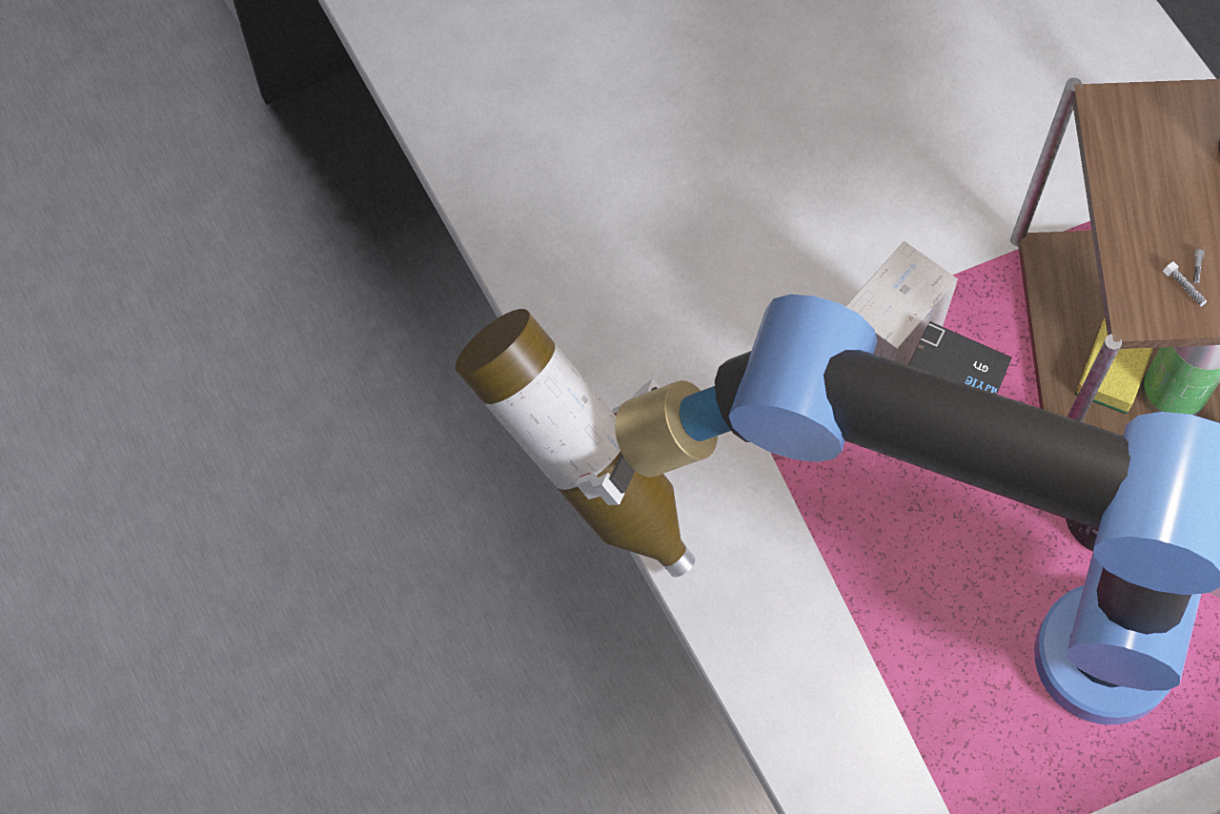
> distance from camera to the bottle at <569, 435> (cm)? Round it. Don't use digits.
One hundred ninety-four centimetres
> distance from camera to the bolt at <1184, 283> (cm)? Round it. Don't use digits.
One hundred eighty-five centimetres
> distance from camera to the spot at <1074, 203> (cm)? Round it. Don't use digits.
Two hundred twenty-five centimetres
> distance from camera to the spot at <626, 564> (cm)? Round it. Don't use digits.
Three hundred three centimetres
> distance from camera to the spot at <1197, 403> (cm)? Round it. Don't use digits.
Two hundred nine centimetres
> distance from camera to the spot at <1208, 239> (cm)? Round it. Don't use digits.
One hundred eighty-eight centimetres
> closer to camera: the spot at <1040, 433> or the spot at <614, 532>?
The spot at <1040, 433>
